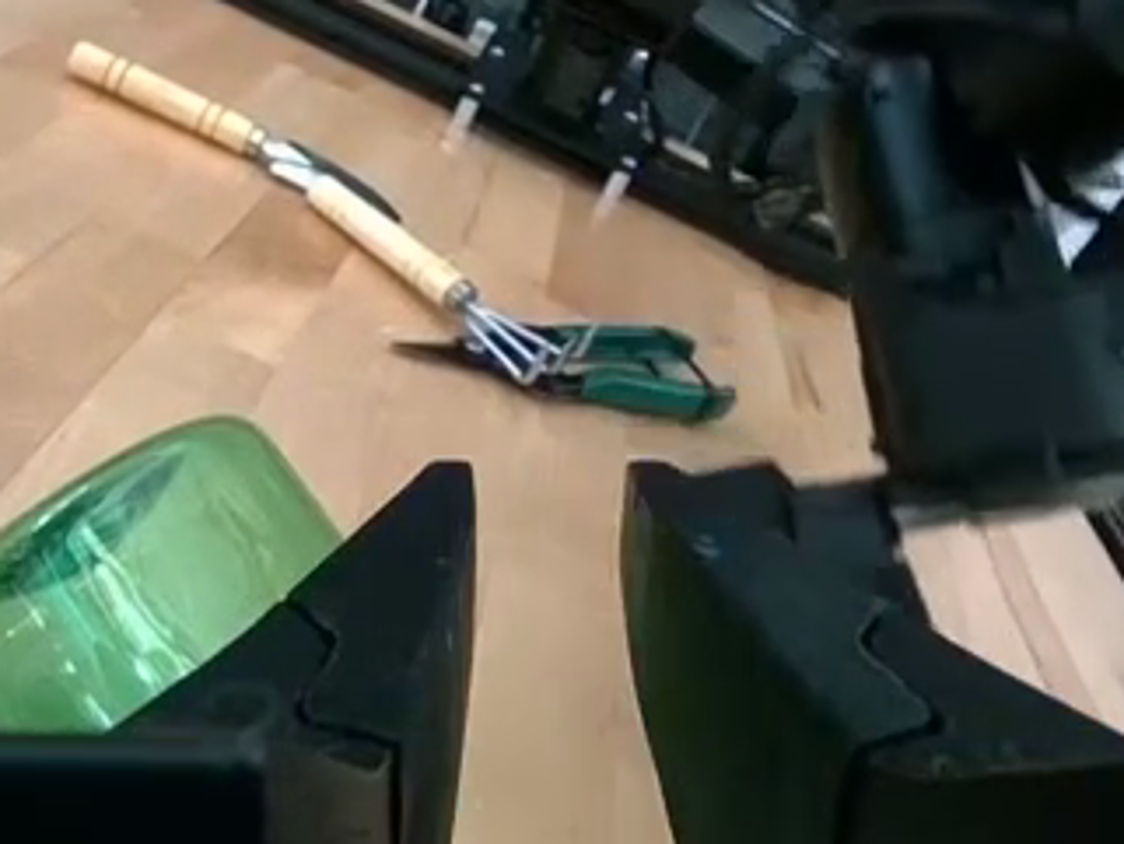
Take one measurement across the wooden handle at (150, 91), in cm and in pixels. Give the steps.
Actual size ~ 10.0 cm
Opposite edges: (71, 54), (258, 143)
Size in pixels = sqrt((258 - 71)**2 + (143 - 54)**2) = 207 px
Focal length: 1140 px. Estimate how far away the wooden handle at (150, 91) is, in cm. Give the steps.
Depth = focal length * actual size / size in pixels = 1140 * 10.0 / 207 = 55.1 cm
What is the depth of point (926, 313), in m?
0.307
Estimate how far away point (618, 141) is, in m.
0.761
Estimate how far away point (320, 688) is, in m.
0.063
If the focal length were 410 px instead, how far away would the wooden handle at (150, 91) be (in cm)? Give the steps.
Depth = focal length * actual size / size in pixels = 410 * 10.0 / 207 = 19.8 cm
